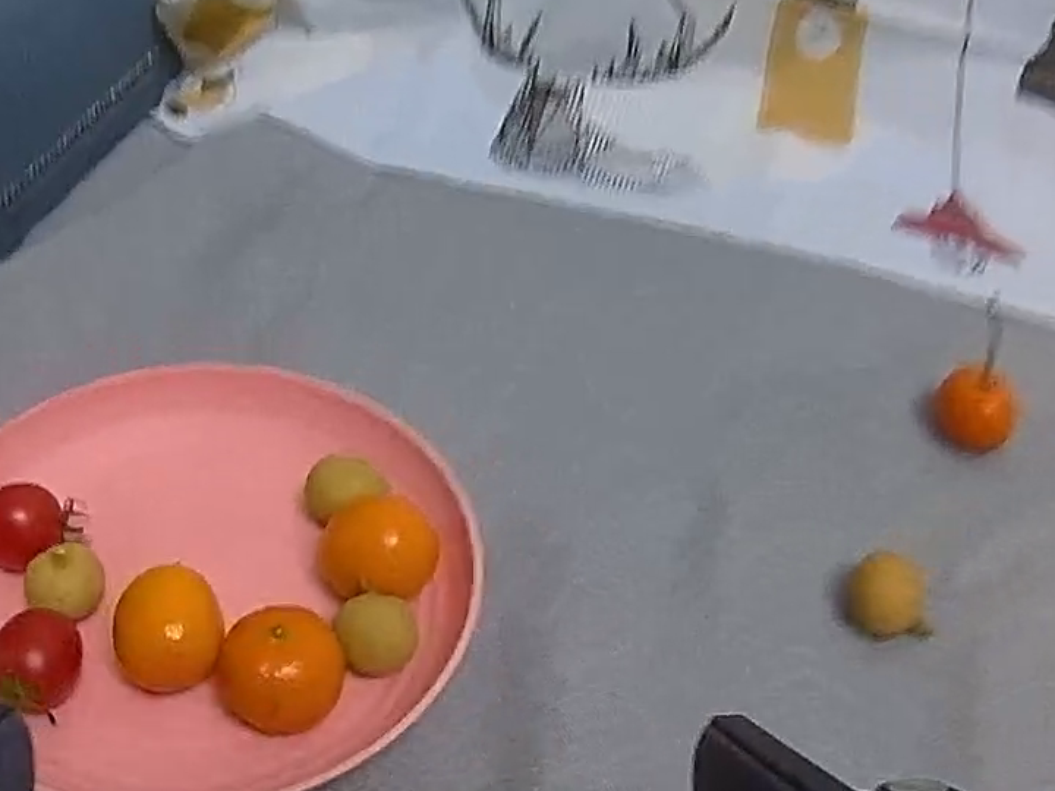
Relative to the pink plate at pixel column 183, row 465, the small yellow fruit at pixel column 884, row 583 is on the right in the image.
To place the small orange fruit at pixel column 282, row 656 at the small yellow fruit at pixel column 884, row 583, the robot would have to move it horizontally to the right in the image.
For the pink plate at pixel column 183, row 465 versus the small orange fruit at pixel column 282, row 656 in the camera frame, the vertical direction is up.
